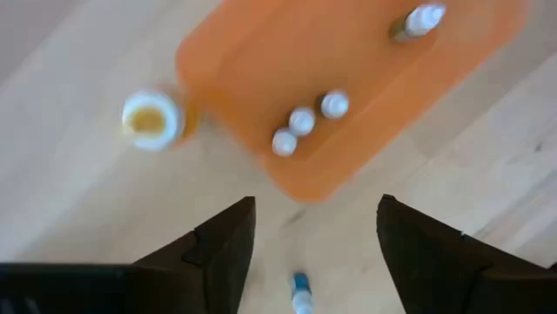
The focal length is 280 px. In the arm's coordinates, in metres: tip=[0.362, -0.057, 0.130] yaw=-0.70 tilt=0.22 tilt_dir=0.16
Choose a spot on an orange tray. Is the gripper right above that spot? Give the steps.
Orange tray: at (260, 60)
Where the gripper would land: (271, 153)
Offset right in the image ≈ -0.009 m
Offset up in the image ≈ 0.075 m
Image right, in the arm's axes = (cos(yaw), sin(yaw)) = (cos(-0.70), sin(-0.70)) = (0.765, -0.644)
Image up, in the arm's axes = (-sin(yaw), cos(yaw)) = (0.644, 0.765)
Move = offset right · image right + offset up · image up = -0.009 · (0.765, -0.644) + 0.075 · (0.644, 0.765) = (0.041, 0.063) m
Target = tip + move = (0.362, -0.057) + (0.041, 0.063) = (0.403, 0.006) m
Length of the move = √(0.041² + 0.063²) = 0.075 m
Lined up (within 0.02 m)? 0.075 ≥ 0.02, so no
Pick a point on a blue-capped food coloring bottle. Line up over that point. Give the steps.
Blue-capped food coloring bottle: at (299, 292)
Where the gripper would land: (271, 153)
Offset right in the image ≈ 0.021 m
Offset up in the image ≈ -0.120 m
Image right, in the arm's axes = (cos(yaw), sin(yaw)) = (cos(-0.70), sin(-0.70)) = (0.765, -0.644)
Image up, in the arm's axes = (-sin(yaw), cos(yaw)) = (0.644, 0.765)
Move = offset right · image right + offset up · image up = 0.021 · (0.765, -0.644) + (-0.120) · (0.644, 0.765) = (-0.061, -0.105) m
Target = tip + move = (0.362, -0.057) + (-0.061, -0.105) = (0.301, -0.162) m
Length of the move = √((-0.061)² + (-0.105)²) = 0.121 m
Lined up already (within 0.02 m)? 0.121 ≥ 0.02, so no
